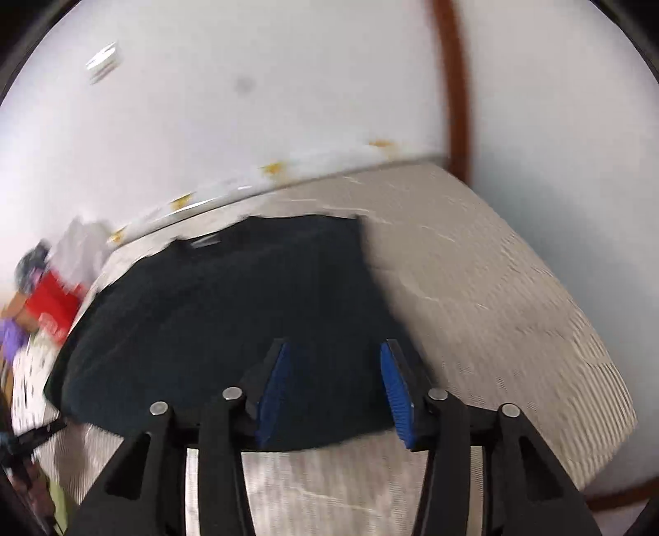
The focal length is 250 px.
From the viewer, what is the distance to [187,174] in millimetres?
511

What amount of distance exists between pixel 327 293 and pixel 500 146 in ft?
1.59

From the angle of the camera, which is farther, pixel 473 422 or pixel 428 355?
pixel 428 355

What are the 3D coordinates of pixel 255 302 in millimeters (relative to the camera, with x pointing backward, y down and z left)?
(-237, 21, 75)

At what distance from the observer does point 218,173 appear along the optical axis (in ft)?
1.73

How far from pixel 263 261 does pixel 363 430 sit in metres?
0.20

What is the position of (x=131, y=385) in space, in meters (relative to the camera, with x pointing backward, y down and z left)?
(-0.190, 0.112, 0.217)

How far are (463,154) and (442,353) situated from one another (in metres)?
0.54

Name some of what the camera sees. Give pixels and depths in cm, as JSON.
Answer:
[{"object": "garment", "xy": [214, 322], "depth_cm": 22.9}]

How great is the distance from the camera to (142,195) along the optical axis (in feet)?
1.68

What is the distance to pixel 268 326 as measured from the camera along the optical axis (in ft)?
0.71

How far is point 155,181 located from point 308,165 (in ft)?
1.33

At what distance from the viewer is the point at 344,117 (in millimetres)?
486

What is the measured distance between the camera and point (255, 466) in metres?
0.15

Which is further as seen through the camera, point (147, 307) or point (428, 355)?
point (147, 307)

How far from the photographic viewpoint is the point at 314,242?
28.4 centimetres

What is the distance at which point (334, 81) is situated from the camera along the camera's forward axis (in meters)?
0.43

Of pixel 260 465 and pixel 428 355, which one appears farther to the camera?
pixel 428 355
